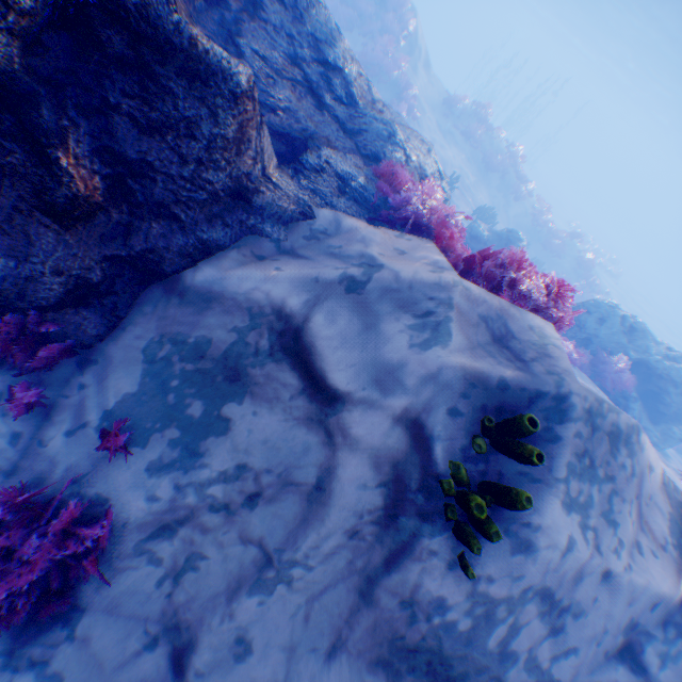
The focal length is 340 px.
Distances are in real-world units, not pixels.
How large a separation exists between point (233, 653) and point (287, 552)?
34.9 inches

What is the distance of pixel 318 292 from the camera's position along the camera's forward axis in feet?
11.3

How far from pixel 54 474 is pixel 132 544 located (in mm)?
1012

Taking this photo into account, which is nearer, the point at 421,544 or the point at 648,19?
the point at 421,544

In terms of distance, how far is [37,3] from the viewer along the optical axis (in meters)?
2.07

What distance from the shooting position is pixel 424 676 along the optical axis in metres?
2.77

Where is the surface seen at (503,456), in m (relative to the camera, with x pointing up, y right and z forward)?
(-0.99, 1.39, 2.92)

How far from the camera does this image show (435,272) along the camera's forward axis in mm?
3471

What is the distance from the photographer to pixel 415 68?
64.2 ft

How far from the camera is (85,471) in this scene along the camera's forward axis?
3145 millimetres

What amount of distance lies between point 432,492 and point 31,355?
12.8 ft

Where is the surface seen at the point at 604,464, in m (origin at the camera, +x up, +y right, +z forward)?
(-1.10, 2.35, 3.04)

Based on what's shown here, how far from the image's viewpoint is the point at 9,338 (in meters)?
3.09

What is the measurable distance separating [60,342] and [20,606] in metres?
2.18

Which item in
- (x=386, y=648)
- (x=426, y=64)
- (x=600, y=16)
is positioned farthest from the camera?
(x=600, y=16)

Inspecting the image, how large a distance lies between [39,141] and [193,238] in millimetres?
1349

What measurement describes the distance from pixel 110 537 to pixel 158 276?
2.49m

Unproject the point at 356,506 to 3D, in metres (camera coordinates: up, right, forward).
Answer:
(-1.40, 0.13, 2.88)

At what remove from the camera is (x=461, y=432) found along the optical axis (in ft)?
9.72

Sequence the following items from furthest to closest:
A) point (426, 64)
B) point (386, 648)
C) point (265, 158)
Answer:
point (426, 64) → point (265, 158) → point (386, 648)

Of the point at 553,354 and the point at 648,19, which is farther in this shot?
the point at 648,19

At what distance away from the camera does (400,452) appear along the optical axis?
2922 mm

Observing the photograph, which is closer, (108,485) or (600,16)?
(108,485)
